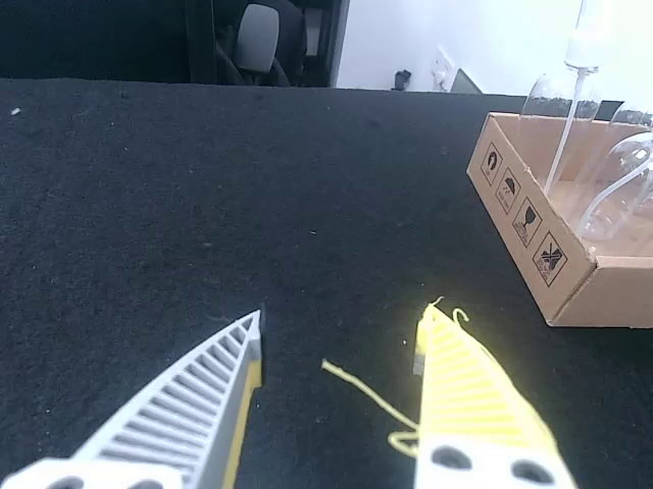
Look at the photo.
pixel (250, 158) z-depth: 0.38 meters
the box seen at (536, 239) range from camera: 0.29 meters
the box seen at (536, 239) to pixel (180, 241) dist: 0.22 meters
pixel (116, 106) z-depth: 0.42 meters
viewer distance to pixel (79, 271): 0.27 meters
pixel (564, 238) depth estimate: 0.26 meters
